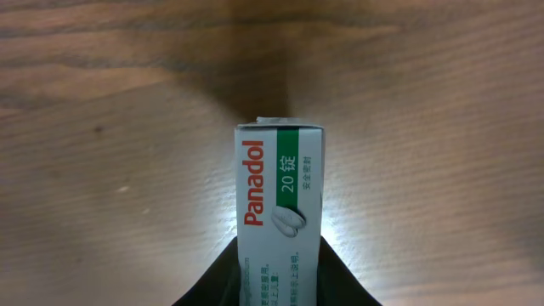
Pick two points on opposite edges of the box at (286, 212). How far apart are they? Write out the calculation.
Real size ≈ 2.2 cm
Opposite edges: (236, 212), (320, 212)
Size in pixels = 320 - 236 = 84 px
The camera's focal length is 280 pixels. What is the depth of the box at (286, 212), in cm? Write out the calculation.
Distance = focal length × real size / size in pixels = 280 × 2.2 / 84 = 7.3 cm
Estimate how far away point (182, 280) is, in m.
0.17
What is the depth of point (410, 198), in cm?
15.8
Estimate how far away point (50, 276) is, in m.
0.17
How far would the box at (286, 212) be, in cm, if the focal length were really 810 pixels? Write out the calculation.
Distance = focal length × real size / size in pixels = 810 × 2.2 / 84 = 21.2 cm
